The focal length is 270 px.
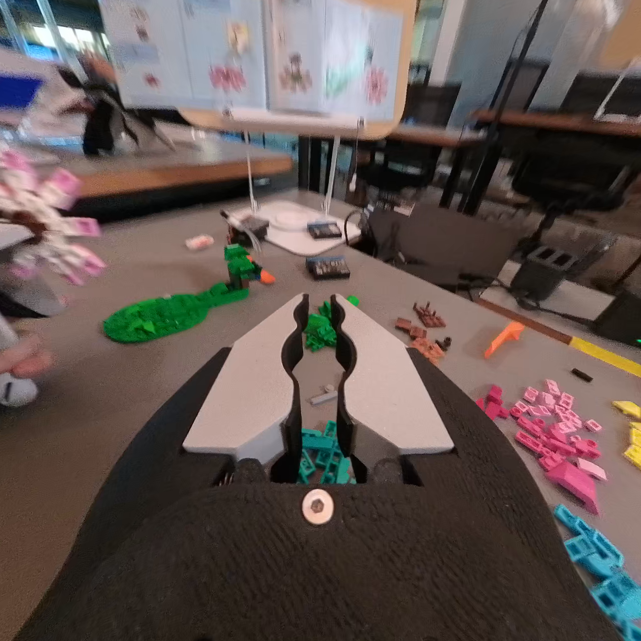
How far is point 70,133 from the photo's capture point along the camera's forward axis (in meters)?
0.660

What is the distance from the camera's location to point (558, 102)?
2524mm

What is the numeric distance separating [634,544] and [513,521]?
214 mm

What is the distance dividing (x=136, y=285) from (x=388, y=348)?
13.62 inches

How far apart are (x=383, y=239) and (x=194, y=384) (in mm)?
498

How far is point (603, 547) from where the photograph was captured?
0.510ft

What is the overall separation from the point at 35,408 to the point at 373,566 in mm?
275

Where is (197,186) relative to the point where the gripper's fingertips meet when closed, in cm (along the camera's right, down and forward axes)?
(-25.2, -26.0, 39.8)

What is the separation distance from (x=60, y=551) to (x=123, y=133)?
748mm

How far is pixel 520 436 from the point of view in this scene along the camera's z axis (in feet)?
0.684

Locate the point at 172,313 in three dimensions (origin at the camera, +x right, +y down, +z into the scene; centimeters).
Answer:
(-15.2, -0.7, 27.6)

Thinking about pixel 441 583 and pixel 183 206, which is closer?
pixel 441 583

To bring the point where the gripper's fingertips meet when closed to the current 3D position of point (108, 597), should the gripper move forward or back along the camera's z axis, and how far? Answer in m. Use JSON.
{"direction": "back", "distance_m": 0.113}

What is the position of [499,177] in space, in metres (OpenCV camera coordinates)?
(2.061, -1.647, 3.088)

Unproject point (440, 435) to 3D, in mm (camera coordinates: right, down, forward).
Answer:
(30, 29, 67)

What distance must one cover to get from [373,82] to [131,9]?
0.313 meters

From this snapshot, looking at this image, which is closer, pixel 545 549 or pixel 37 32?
pixel 545 549

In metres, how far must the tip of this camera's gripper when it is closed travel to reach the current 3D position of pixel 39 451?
0.215

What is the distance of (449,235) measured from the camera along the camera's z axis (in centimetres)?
44.8

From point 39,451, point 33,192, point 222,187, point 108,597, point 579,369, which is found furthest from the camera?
point 222,187

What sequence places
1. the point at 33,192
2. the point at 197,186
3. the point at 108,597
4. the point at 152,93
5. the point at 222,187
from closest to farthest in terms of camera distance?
1. the point at 108,597
2. the point at 33,192
3. the point at 152,93
4. the point at 197,186
5. the point at 222,187

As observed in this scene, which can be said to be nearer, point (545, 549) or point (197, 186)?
point (545, 549)

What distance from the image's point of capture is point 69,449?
182 mm

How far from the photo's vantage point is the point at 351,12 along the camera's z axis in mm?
351

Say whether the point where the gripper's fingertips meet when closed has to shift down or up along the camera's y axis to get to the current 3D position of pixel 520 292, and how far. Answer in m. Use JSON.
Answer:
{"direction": "up", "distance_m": 0.025}

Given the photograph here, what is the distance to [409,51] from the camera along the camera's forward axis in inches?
15.42

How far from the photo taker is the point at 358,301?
0.318m
